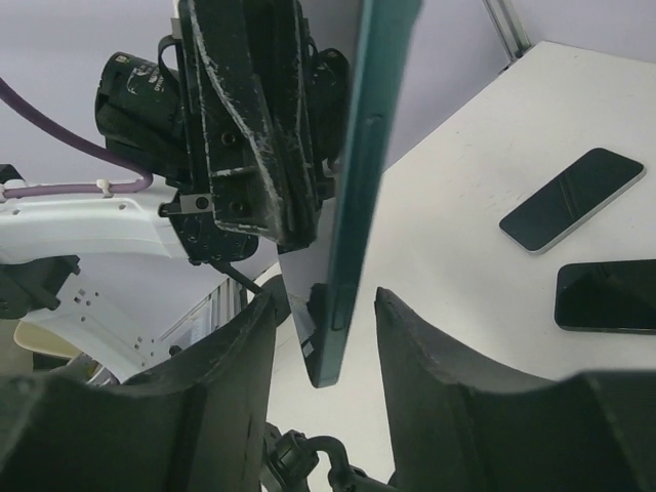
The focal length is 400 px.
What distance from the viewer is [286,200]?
0.116 metres

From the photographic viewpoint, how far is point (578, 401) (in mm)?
35

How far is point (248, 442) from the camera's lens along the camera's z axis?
104 millimetres

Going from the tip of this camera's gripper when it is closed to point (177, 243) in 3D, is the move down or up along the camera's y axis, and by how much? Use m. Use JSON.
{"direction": "up", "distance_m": 0.024}

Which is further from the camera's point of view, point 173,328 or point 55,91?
point 173,328

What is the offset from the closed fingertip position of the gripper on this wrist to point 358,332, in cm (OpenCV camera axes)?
(4.2, 9.5, 40.4)

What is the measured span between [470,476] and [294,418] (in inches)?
20.35

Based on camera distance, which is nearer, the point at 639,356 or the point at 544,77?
the point at 639,356

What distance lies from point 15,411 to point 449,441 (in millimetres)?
57

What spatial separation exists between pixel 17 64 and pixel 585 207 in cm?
79.7

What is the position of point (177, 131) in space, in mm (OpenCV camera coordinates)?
(-94, -74, 246)

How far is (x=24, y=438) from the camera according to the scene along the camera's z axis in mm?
34

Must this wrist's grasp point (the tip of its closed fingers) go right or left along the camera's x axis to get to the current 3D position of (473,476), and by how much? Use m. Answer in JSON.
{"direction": "right", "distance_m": 0.023}

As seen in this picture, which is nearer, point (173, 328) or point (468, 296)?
point (468, 296)

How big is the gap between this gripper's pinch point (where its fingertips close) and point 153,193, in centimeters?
21.8

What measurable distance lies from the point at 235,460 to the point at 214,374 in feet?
0.091

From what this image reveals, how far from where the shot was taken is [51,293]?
39.9 cm

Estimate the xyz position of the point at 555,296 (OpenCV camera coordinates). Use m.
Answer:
(0.230, 0.046, 0.404)

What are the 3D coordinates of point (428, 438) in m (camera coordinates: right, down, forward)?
(0.019, 0.036, 0.077)

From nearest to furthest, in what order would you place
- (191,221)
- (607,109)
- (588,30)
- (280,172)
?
(280,172) < (191,221) < (607,109) < (588,30)

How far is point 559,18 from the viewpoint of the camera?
23.32 inches

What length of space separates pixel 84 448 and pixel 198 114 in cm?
17.9

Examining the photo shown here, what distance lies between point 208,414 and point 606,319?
39.3 centimetres

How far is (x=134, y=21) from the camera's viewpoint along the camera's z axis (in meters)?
0.593

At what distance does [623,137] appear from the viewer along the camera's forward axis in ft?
1.500

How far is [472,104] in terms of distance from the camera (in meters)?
0.687

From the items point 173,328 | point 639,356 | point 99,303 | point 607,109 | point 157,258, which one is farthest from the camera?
point 173,328
